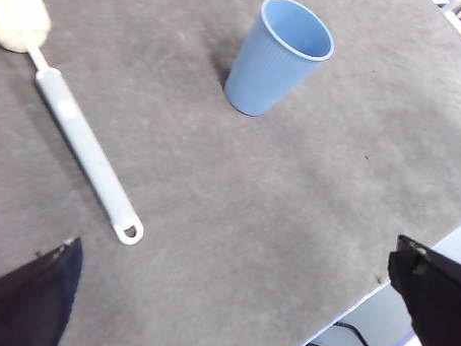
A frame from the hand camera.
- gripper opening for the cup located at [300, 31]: 7.0 cm
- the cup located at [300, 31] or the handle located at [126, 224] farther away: The cup
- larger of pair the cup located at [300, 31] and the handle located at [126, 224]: The handle
